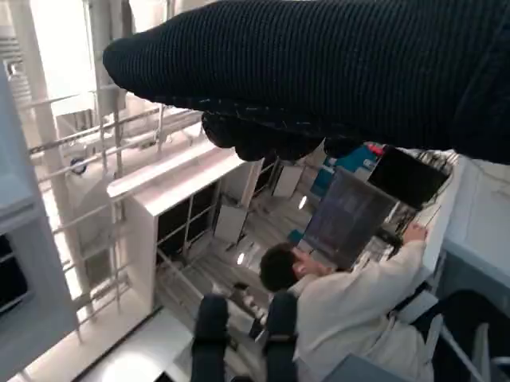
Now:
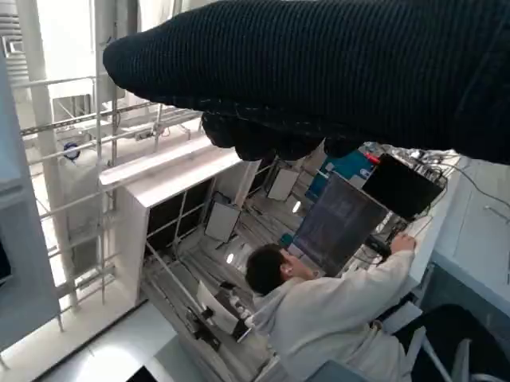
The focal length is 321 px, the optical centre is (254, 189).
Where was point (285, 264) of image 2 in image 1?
[298, 263]
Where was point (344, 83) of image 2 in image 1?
on the gripper
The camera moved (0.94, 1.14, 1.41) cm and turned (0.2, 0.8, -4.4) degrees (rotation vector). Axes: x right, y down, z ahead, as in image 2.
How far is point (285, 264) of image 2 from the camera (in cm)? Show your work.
Same point in image 1: (298, 263)
Lens distortion: small
With the camera's turn undone = (298, 263) rotated by (-0.2, -0.8, 4.4) degrees = (288, 267)
Disparity in x = 288 - 285 = 3 px, too small to triangulate
Depth by eye ≈ 115.9 cm
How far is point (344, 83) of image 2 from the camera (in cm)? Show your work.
Same point in image 1: it moves with the camera, so can't triangulate
Depth by eye ≈ 6.5 cm
